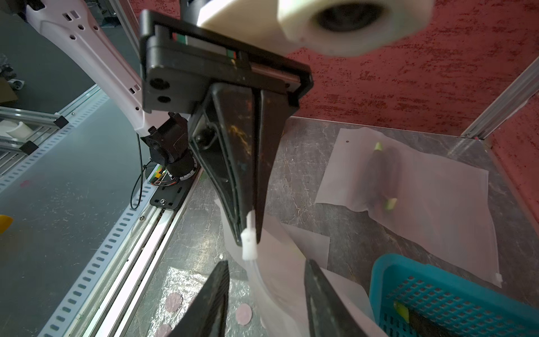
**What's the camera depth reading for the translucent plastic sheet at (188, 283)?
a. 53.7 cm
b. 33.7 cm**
b

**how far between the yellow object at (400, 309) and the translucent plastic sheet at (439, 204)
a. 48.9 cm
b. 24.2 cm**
b

